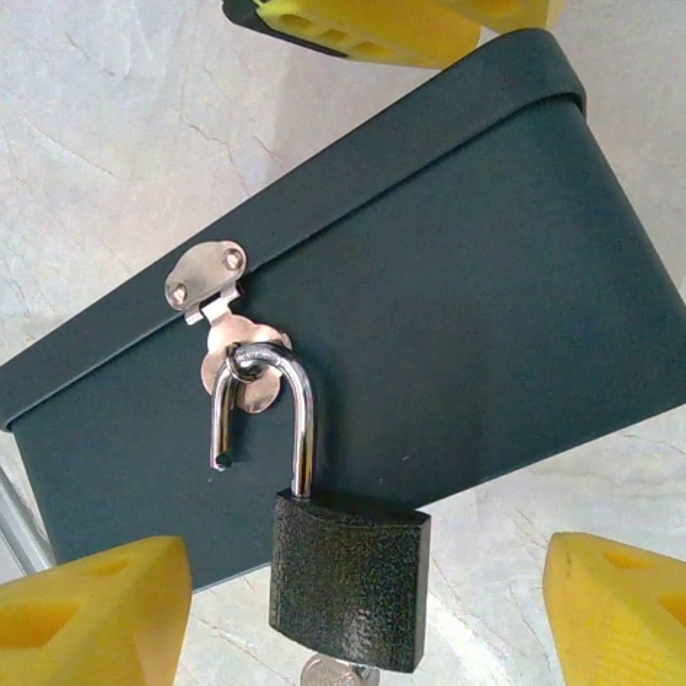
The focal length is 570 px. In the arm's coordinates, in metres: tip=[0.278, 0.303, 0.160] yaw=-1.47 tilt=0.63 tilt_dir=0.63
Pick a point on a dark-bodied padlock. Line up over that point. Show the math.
Dark-bodied padlock: at (351, 557)
Spot straight below the gripper: (384, 548)
Error right in the image ≈ -0.006 m
Error up in the image ≈ -0.002 m
Image right, in the arm's axes = (cos(yaw), sin(yaw)) = (cos(-1.47), sin(-1.47)) = (0.101, -0.995)
Image up, in the arm's axes = (-sin(yaw), cos(yaw)) = (0.995, 0.101)
Move = error right × image right + error up × image up = -0.006 × (0.101, -0.995) + (-0.002) × (0.995, 0.101) = (-0.003, 0.006) m
Goal = tip + move = (0.278, 0.303) + (-0.003, 0.006) = (0.275, 0.309) m
Distance to move = √((-0.003)² + 0.006²) = 0.007 m
Lined up to begin with (within 0.02 m)? 0.007 < 0.02, so yes
